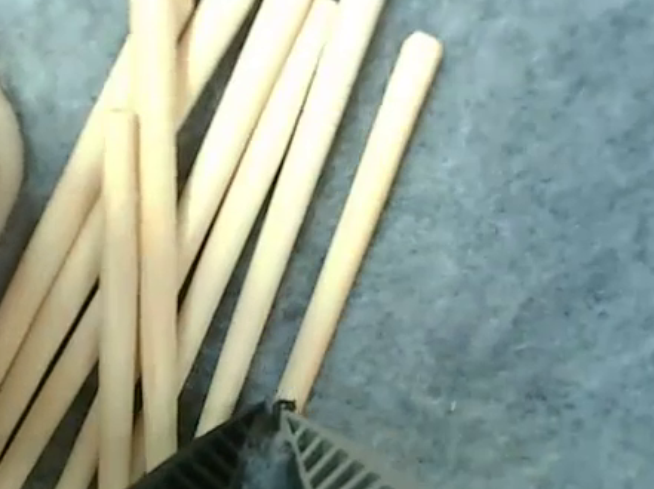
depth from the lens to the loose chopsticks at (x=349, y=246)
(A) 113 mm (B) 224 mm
A
